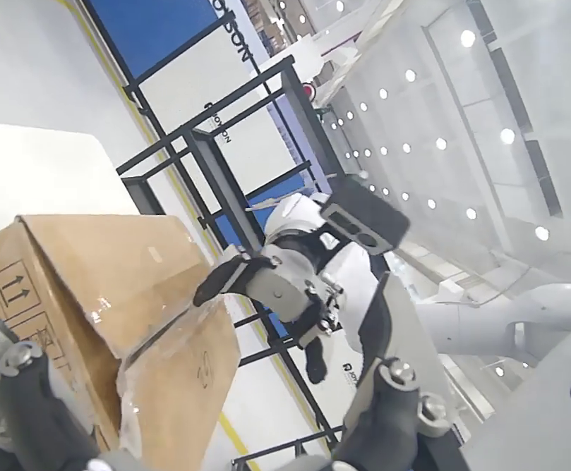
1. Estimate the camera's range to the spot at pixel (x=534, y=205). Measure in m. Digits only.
4.837
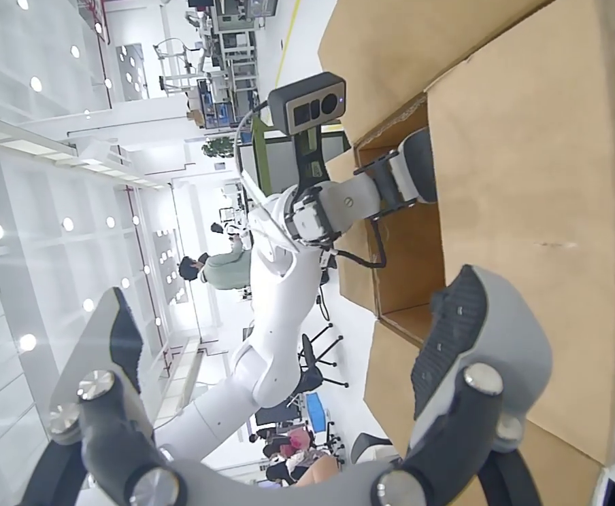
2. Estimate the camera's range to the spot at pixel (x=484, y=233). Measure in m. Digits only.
0.216
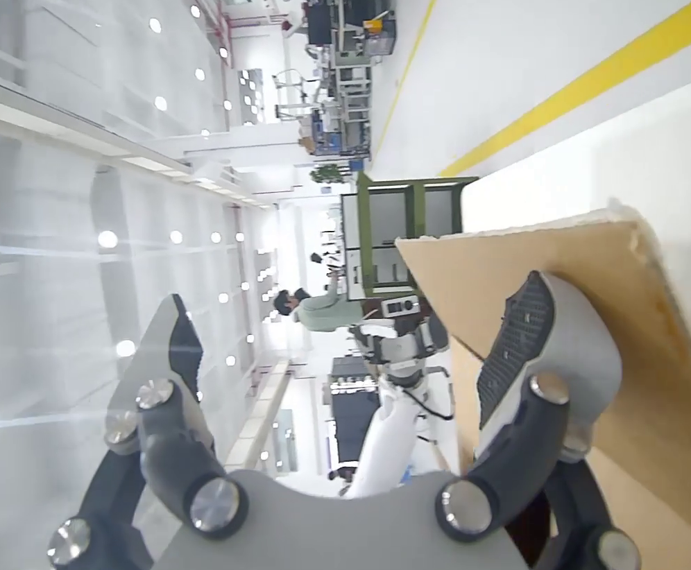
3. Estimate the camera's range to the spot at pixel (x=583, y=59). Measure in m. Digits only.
1.013
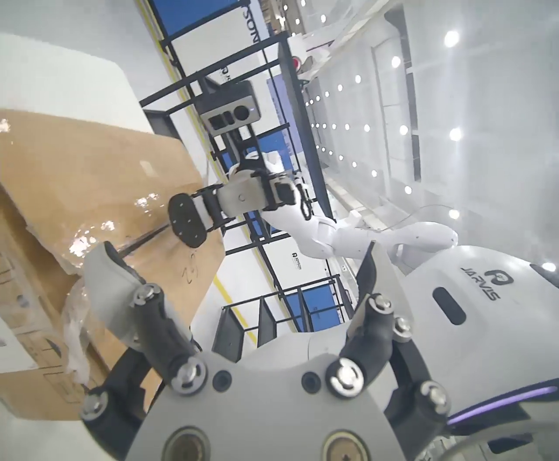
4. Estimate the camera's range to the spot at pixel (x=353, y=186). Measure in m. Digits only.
5.638
